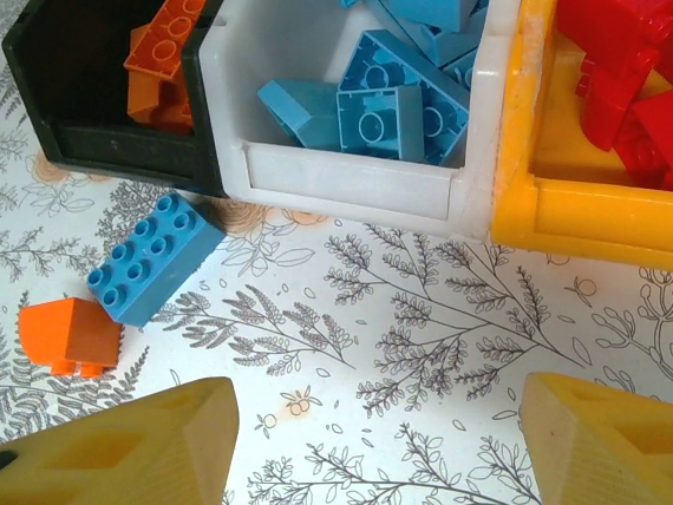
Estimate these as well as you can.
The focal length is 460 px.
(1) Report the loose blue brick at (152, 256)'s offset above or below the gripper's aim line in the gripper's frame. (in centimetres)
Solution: 3.9 centimetres down.
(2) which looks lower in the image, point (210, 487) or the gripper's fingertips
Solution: Point (210, 487).
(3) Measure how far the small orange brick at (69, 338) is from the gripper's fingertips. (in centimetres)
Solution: 17.9 centimetres.
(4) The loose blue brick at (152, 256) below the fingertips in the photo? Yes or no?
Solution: No.
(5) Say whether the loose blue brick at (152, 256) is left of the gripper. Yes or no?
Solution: Yes.
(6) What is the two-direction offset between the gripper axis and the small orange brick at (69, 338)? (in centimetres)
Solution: 13.8 centimetres to the left / 6.2 centimetres down.
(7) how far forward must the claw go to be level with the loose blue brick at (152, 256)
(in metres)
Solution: 0.128 metres.
